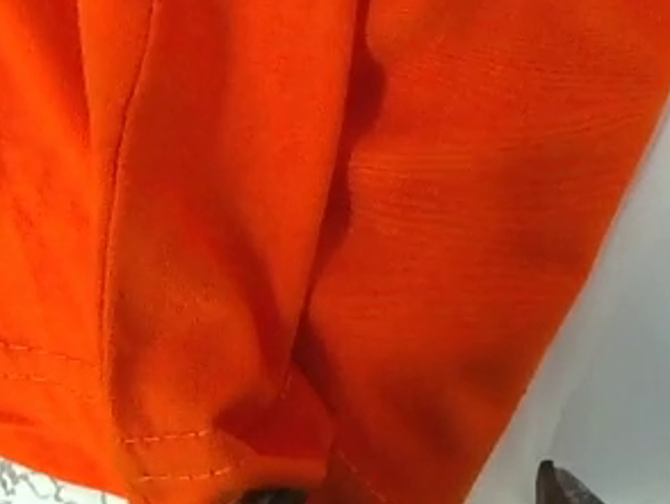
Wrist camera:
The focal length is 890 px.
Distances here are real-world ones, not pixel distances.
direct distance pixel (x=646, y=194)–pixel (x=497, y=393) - 4 cm
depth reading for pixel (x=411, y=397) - 14 cm
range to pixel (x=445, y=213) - 13 cm
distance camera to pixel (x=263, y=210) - 14 cm
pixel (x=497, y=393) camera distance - 14 cm
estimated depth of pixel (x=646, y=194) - 14 cm
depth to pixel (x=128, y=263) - 13 cm
